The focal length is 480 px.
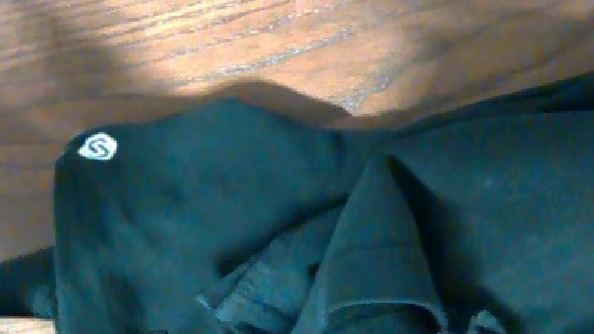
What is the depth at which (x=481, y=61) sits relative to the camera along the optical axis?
23.7 centimetres

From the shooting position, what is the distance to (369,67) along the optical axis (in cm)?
24.9

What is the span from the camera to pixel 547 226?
0.211m

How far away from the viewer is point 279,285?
246mm

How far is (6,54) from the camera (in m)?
0.294

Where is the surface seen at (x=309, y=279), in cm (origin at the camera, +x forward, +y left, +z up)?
(24.2, -0.6, -5.7)

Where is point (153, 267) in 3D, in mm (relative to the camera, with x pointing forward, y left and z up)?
(266, 80, -56)

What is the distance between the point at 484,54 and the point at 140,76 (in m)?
0.184

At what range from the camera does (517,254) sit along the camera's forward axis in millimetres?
216

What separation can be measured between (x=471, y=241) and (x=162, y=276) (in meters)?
0.164

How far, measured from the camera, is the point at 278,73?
0.259m

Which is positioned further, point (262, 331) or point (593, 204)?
point (262, 331)

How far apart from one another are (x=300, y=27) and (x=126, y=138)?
0.115 meters

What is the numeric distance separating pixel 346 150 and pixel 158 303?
5.25 inches

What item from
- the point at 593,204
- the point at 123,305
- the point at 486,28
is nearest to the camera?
the point at 593,204

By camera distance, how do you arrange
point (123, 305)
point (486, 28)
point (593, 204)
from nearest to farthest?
1. point (593, 204)
2. point (486, 28)
3. point (123, 305)

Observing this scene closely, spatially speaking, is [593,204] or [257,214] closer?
[593,204]

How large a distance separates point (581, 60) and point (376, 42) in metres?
0.097

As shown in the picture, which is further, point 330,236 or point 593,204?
point 330,236

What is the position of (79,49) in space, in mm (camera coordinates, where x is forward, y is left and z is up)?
(283, 126, 68)

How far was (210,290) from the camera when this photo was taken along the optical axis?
256 millimetres

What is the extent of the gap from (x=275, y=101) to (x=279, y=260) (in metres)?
0.084

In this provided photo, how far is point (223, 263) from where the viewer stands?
26.2 centimetres
